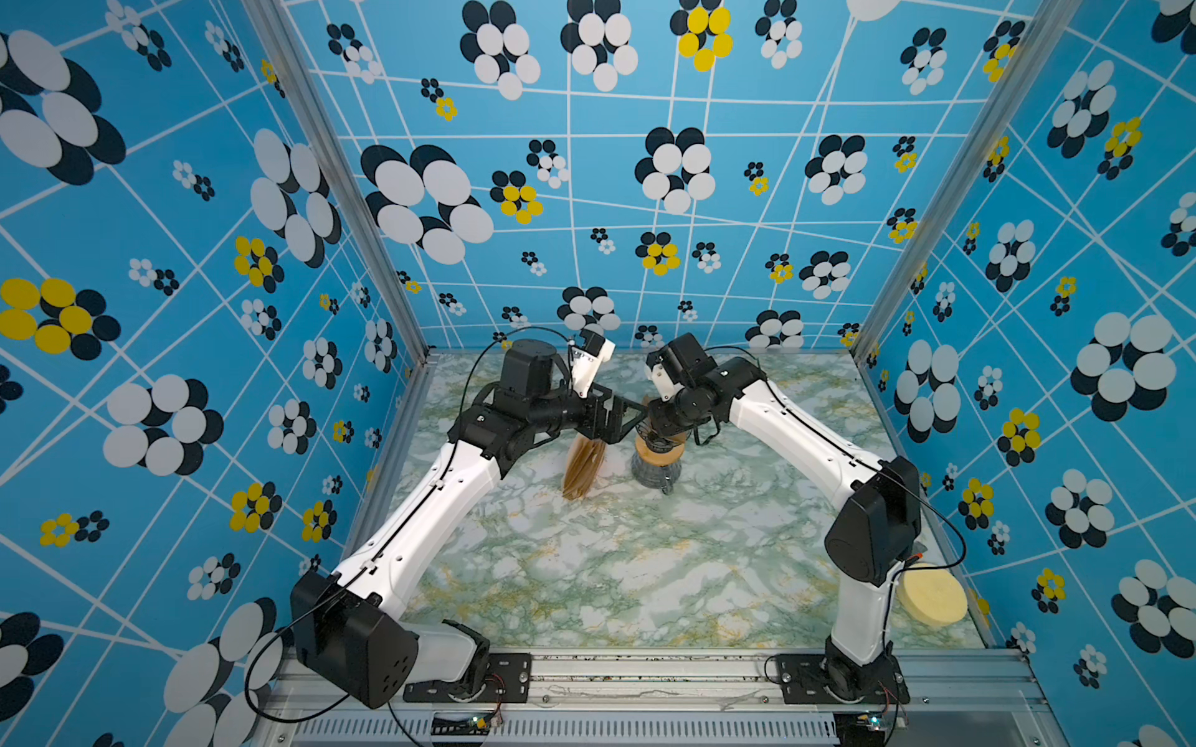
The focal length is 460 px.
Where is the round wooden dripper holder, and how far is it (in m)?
(659, 459), 0.901 m
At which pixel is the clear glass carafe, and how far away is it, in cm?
(664, 477), 90.1 cm
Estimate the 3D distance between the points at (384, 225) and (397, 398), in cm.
42.4
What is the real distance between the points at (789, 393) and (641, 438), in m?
0.49
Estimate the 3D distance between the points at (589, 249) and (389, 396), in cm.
61.3
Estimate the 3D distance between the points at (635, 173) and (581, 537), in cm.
73.4
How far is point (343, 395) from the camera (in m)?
0.92
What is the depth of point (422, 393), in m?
1.17
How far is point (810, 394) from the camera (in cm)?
113.9
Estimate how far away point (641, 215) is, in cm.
97.7
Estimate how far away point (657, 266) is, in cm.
108.2
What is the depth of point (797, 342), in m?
1.25
